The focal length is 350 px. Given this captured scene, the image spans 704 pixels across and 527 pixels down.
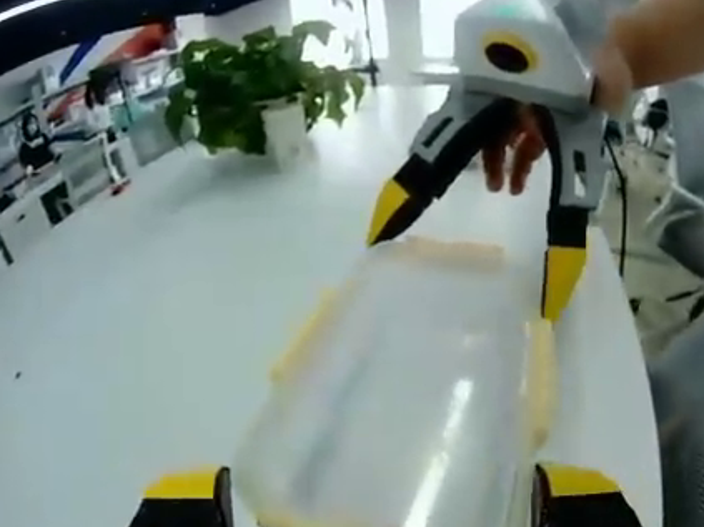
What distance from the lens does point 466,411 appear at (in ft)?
0.555

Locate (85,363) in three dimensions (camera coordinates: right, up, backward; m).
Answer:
(-0.267, -0.087, -0.266)

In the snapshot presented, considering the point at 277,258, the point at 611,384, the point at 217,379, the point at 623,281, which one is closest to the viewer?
the point at 611,384

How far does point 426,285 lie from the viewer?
236 millimetres

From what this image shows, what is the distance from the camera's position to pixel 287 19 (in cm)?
477.3

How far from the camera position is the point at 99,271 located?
41.9 cm

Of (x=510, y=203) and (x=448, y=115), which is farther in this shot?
(x=510, y=203)

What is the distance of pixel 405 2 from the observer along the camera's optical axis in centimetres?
411.0

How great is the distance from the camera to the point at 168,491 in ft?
0.254

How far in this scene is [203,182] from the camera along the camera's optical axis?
25.52 inches

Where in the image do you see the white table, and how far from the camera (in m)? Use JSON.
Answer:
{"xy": [90, 354], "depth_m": 0.276}

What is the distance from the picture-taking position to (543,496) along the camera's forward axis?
0.072 meters

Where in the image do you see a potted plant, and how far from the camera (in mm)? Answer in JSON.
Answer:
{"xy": [257, 88], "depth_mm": 537}

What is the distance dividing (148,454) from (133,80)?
170.36 inches

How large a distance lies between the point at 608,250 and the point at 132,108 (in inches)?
165.21

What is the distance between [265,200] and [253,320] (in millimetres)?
263

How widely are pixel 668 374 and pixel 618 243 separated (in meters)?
1.879

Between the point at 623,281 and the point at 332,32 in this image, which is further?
the point at 623,281

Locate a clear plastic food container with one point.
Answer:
(406, 404)

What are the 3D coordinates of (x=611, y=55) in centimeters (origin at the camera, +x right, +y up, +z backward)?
(15.4, 13.7, -14.6)
